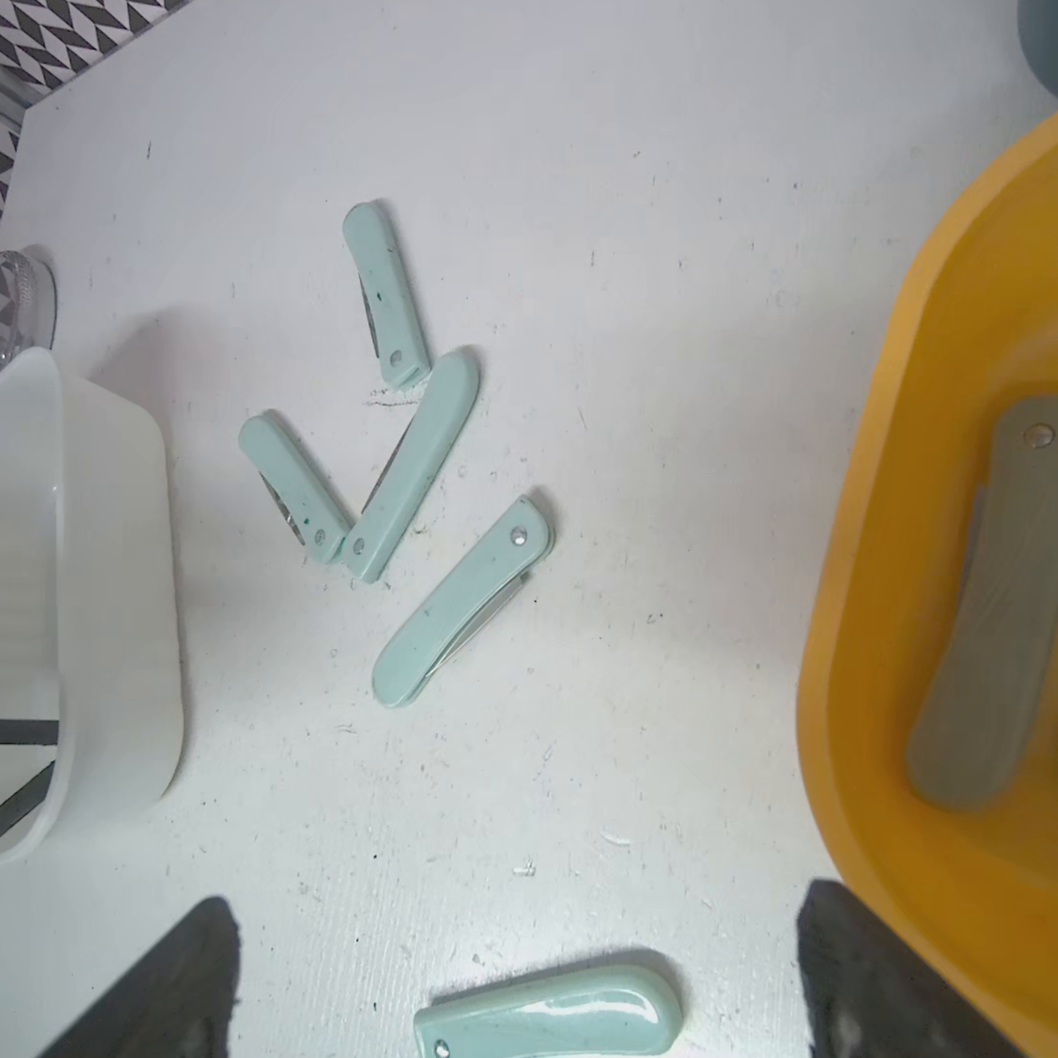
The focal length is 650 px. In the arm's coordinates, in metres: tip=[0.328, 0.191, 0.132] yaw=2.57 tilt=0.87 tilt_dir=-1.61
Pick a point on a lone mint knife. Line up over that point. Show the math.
Lone mint knife: pixel (547, 1021)
Going straight down, the gripper lands at: (677, 827)
Error right in the picture ≈ -0.043 m
Error up in the picture ≈ -0.056 m
Picture right, in the arm's axes = (cos(yaw), sin(yaw)) = (cos(2.57), sin(2.57)) = (-0.841, 0.541)
Picture up, in the arm's axes = (-sin(yaw), cos(yaw)) = (-0.541, -0.841)
Move = error right × picture right + error up × picture up = -0.043 × (-0.841, 0.541) + (-0.056) × (-0.541, -0.841) = (0.066, 0.024) m
Goal = tip + move = (0.328, 0.191) + (0.066, 0.024) = (0.394, 0.215) m
Distance to move = √(0.066² + 0.024²) = 0.070 m
Already lined up (within 0.02 m)? 0.070 ≥ 0.02, so no
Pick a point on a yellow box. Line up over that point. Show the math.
Yellow box: pixel (970, 315)
Going straight down, the gripper lands at: (677, 827)
Error right in the picture ≈ 0.085 m
Error up in the picture ≈ 0.116 m
Picture right, in the arm's axes = (cos(yaw), sin(yaw)) = (cos(2.57), sin(2.57)) = (-0.841, 0.541)
Picture up, in the arm's axes = (-sin(yaw), cos(yaw)) = (-0.541, -0.841)
Move = error right × picture right + error up × picture up = 0.085 × (-0.841, 0.541) + 0.116 × (-0.541, -0.841) = (-0.134, -0.052) m
Goal = tip + move = (0.328, 0.191) + (-0.134, -0.052) = (0.194, 0.139) m
Distance to move = √((-0.134)² + (-0.052)²) = 0.144 m
Already lined up (within 0.02 m)? 0.144 ≥ 0.02, so no
